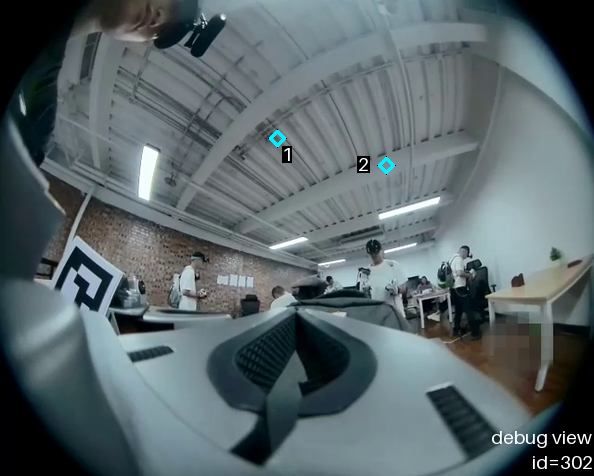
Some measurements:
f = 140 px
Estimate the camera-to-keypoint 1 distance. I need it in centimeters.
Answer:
163
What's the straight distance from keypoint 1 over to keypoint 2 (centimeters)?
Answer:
162
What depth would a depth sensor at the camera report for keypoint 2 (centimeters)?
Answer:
176
